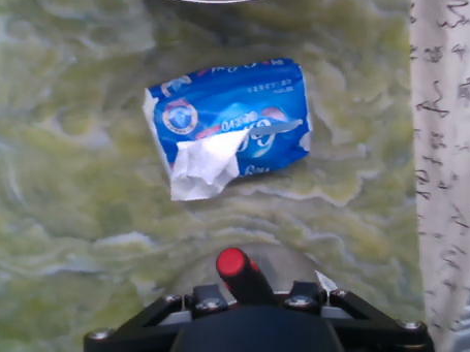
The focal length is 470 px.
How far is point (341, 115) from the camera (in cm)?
48.8
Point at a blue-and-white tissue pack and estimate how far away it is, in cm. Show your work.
Pixel: (230, 125)
Endpoints: (215, 67), (249, 174)
Span in the image = sqrt((249 - 215)**2 + (174 - 67)**2) = 112 px
Real span ~ 10.5 cm
Distance from the camera = focal length * real span / span in the image = 470 * 10.5 / 112 = 44.1 cm
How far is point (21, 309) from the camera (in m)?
0.508
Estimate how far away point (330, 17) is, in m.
0.456
